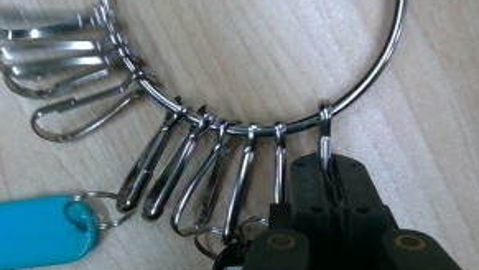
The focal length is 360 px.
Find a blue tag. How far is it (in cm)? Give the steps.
Location: (37, 231)
Edge pixels: (18, 202), (27, 267)
Size in the image = √((27 - 18)² + (267 - 202)²) = 66 px
Physical size ≈ 2.1 cm
Distance from the camera = focal length · physical size / size in the image = 360 · 2.1 / 66 = 11.5 cm
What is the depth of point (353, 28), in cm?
11.0
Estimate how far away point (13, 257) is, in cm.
11.0
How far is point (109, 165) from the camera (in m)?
0.112
